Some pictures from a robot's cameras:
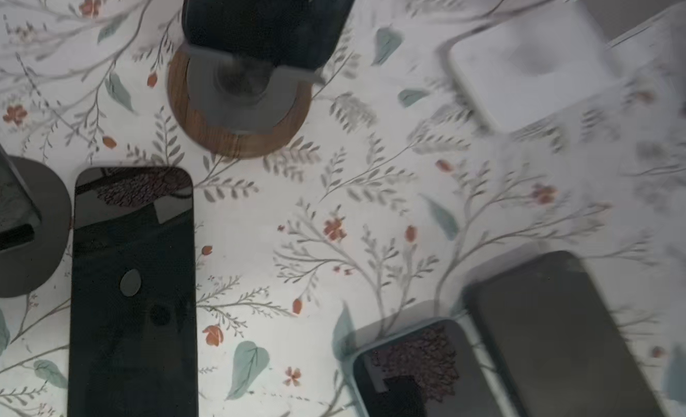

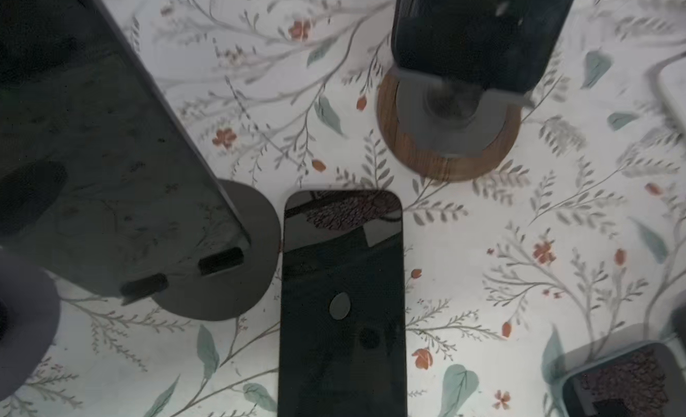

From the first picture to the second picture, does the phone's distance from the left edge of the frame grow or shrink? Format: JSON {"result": "grow"}
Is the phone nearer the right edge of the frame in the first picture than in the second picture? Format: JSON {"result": "no"}
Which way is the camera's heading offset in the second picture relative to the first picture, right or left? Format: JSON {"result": "left"}
